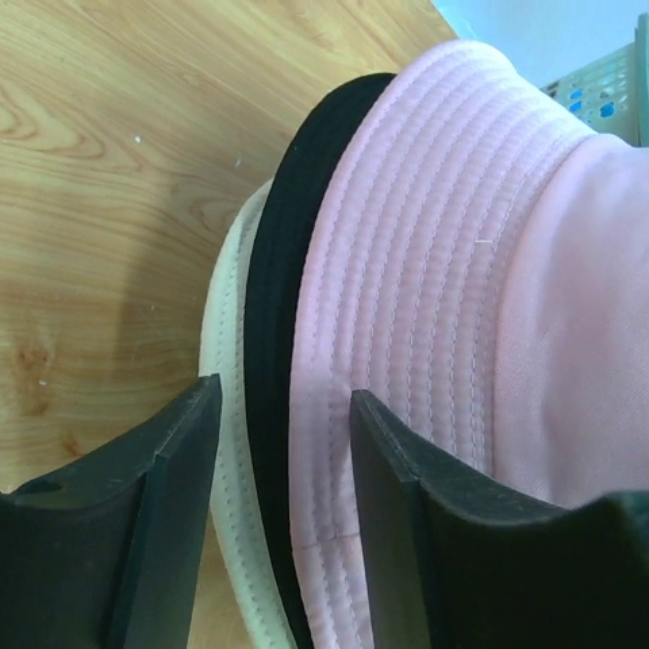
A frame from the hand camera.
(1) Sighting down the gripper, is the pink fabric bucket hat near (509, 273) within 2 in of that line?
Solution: no
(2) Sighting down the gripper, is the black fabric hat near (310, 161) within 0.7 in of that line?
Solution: no
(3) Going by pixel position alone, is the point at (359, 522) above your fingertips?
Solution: No.
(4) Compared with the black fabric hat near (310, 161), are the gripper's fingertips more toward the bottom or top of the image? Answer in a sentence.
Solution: The gripper's fingertips are nearer the bottom of the image than the black fabric hat near (310, 161).
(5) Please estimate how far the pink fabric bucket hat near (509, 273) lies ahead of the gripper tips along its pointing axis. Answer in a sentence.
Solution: The pink fabric bucket hat near (509, 273) lies ahead of the gripper tips, along the gripper axis, by 19 mm.
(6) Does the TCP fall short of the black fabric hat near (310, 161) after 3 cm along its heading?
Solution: yes
